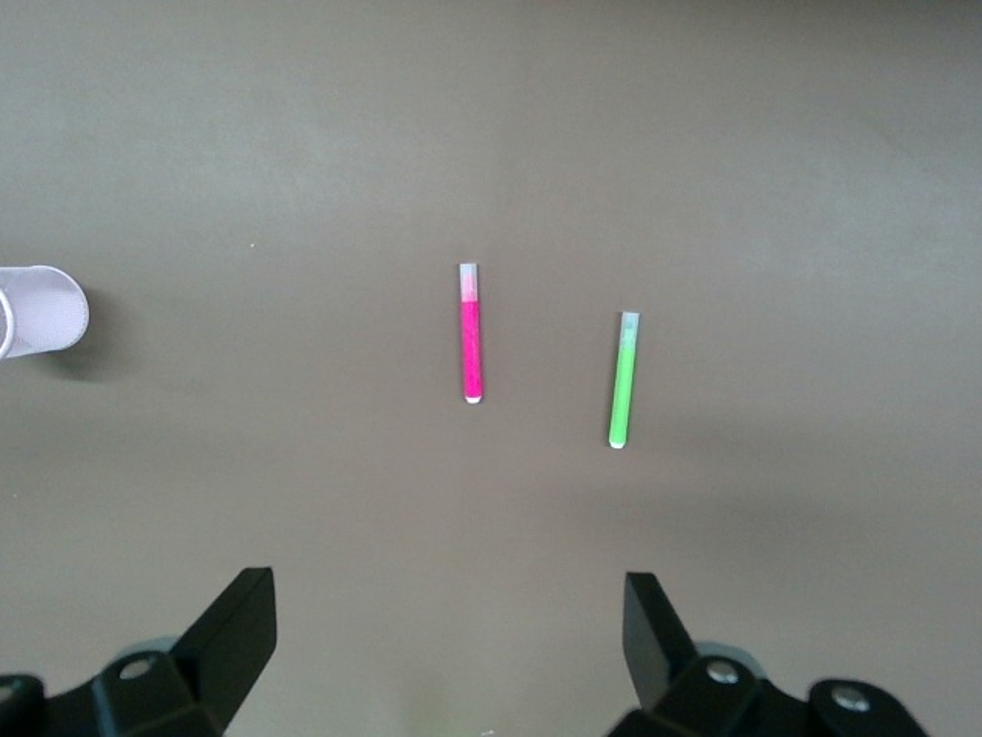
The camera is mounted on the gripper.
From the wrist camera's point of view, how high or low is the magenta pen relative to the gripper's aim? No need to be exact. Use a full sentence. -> In the end effector frame, the vertical misalignment between the approach axis and the magenta pen is 37 mm up.
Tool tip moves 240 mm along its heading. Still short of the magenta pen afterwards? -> Yes.
